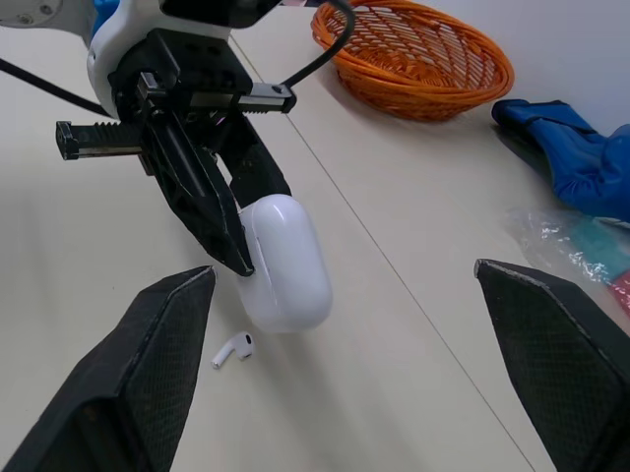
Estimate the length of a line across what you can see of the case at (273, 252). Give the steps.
Physical span ≈ 4.8 cm
Opposite edges: (258, 200), (297, 330)
Span in pixels = √((297 − 258)² + (330 − 200)²) = 136 px
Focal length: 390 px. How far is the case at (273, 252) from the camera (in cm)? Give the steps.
Depth = focal length × physical span / span in pixels = 390 × 4.8 / 136 = 13.8 cm
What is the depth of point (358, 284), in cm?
32.1
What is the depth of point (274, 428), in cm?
23.6
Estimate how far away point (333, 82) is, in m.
0.519
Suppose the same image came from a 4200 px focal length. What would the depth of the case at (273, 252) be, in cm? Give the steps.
Depth = focal length × physical span / span in pixels = 4200 × 4.8 / 136 = 148.2 cm
